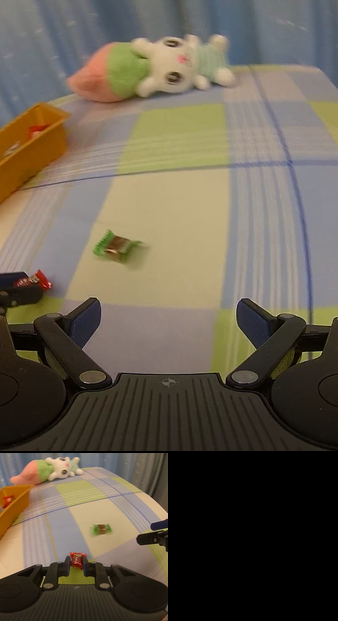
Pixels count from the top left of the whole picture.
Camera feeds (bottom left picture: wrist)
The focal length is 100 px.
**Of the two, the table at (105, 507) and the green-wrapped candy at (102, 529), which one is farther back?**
The table, by depth.

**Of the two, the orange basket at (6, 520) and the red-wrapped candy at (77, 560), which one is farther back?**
The orange basket, by depth.

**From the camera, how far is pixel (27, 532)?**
Roughly 22.1 cm.

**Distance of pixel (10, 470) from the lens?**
The depth is 38.1 cm.

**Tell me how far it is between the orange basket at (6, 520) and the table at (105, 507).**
Around 29.2 cm.

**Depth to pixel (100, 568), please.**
Pixel (100, 568) sits about 8.9 cm away.

